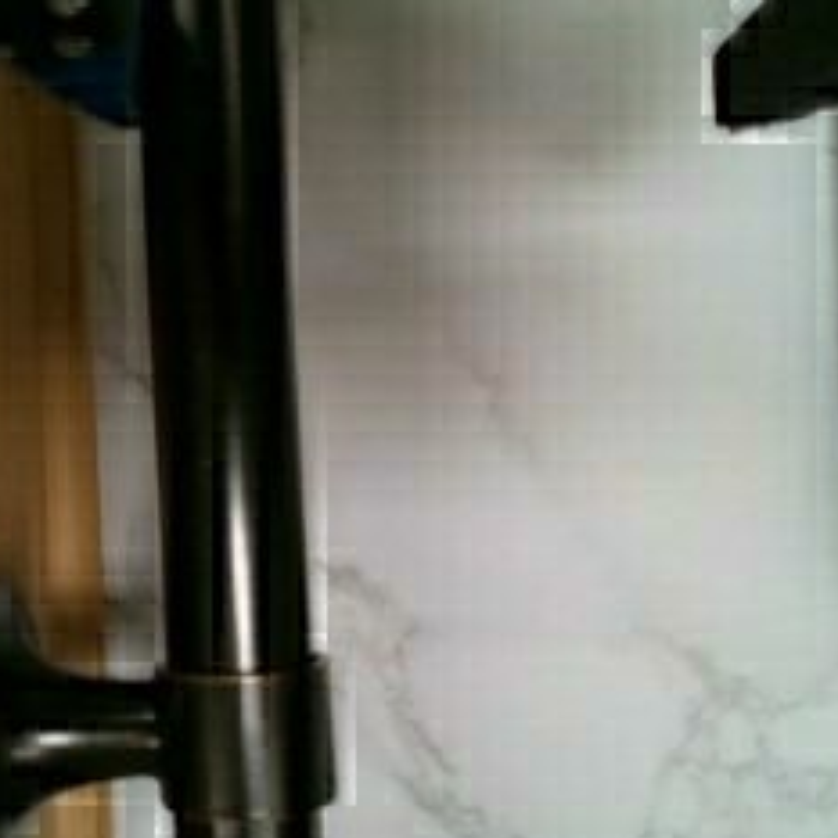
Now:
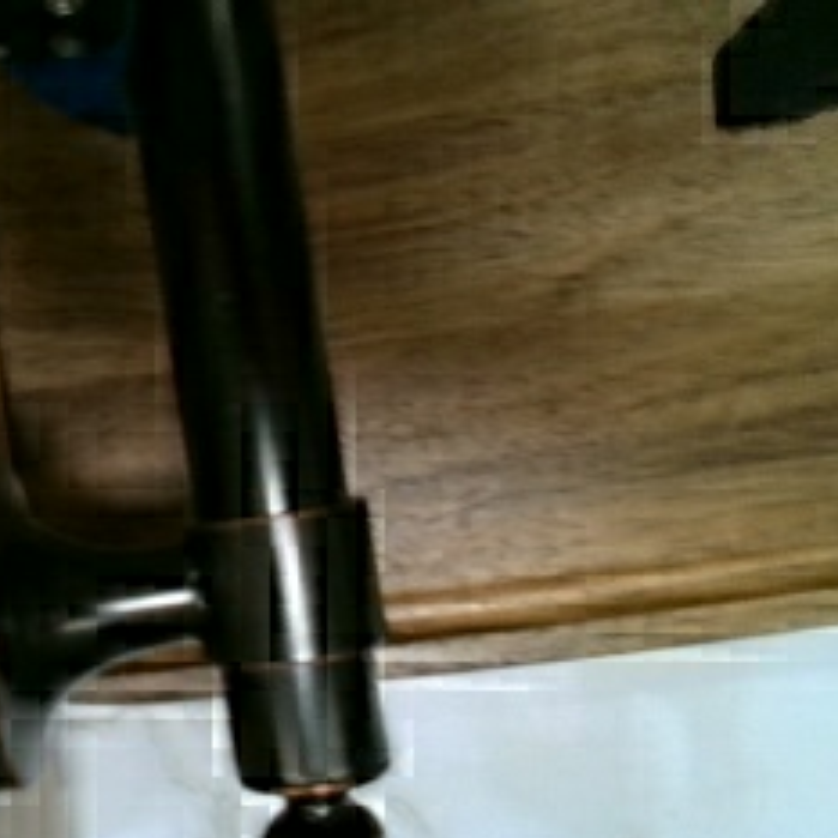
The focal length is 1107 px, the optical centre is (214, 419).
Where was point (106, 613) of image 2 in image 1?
moved
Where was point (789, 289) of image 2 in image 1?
out of view
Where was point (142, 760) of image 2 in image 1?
out of view
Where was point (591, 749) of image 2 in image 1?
out of view
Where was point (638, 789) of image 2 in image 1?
out of view
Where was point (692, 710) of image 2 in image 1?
out of view
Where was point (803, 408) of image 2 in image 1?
out of view
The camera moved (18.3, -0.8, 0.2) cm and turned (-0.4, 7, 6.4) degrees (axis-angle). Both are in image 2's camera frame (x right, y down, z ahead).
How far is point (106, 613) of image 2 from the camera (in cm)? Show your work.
Match in image 1: it moved, so can't triangulate
Depth by eye ≈ 16.4 cm
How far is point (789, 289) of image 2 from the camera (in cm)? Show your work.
Match in image 1: out of view, so can't triangulate
Depth by eye ≈ 21.3 cm
